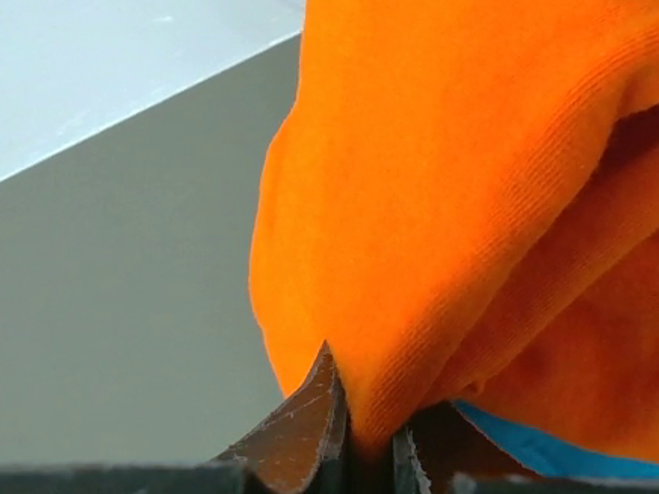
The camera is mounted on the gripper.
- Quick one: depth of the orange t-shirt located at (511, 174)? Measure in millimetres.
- about 88 mm
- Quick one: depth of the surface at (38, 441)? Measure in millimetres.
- about 530 mm
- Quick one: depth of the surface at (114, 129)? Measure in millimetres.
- about 484 mm
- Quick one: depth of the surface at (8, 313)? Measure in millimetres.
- about 561 mm
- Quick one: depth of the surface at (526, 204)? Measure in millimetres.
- about 87 mm
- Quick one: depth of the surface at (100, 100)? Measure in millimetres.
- about 456 mm
